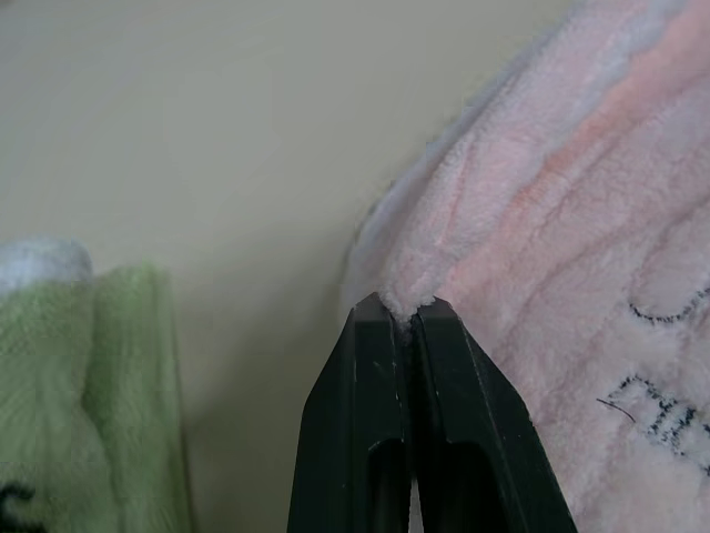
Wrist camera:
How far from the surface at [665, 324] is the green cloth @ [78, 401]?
The 3D distance between the green cloth @ [78, 401] and the surface at [665, 324] comes to 130 mm.
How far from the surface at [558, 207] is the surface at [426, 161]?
The 3D distance between the surface at [426, 161] and the surface at [558, 207] comes to 35 mm.
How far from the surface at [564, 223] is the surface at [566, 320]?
The 3D distance between the surface at [566, 320] and the surface at [564, 223] comes to 23 mm.
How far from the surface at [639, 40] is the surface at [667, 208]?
The 3D distance between the surface at [667, 208] and the surface at [639, 40] comes to 42 mm.
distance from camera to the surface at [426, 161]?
In camera coordinates, the surface at [426, 161] has a depth of 116 mm.
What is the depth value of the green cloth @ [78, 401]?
Measured from the camera, the green cloth @ [78, 401] is 100 mm away.
